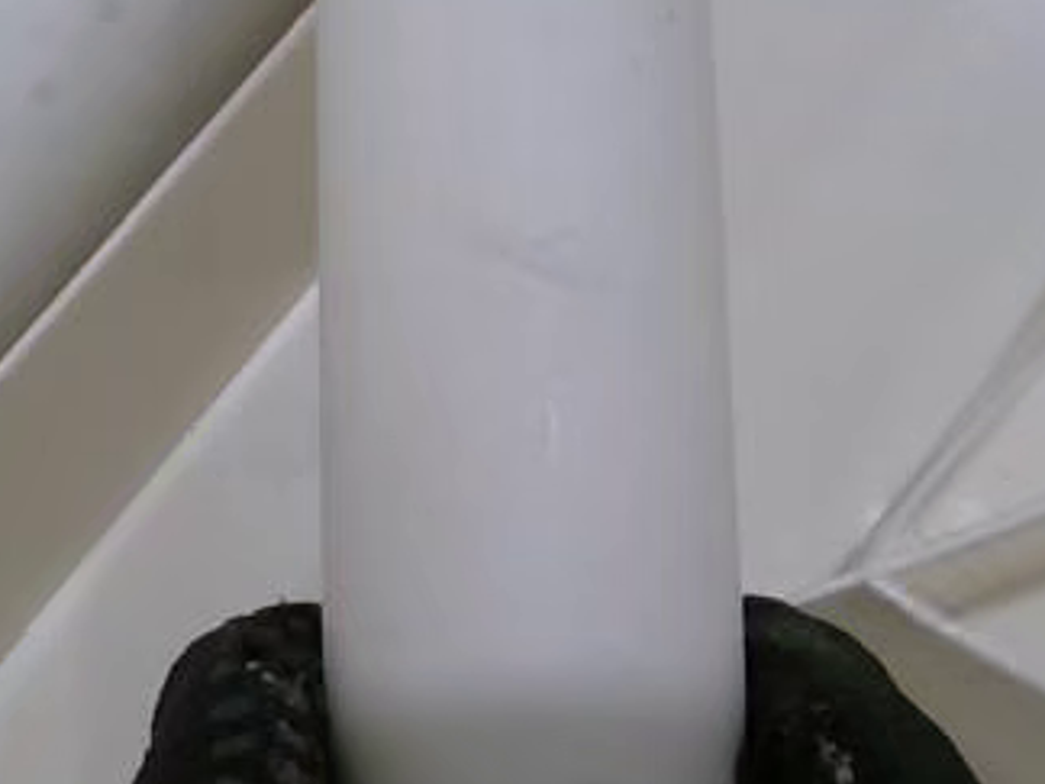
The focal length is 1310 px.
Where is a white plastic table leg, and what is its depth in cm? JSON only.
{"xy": [530, 421], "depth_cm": 8.0}
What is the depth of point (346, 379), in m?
0.09
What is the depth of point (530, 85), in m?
0.09
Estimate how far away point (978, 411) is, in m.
0.11
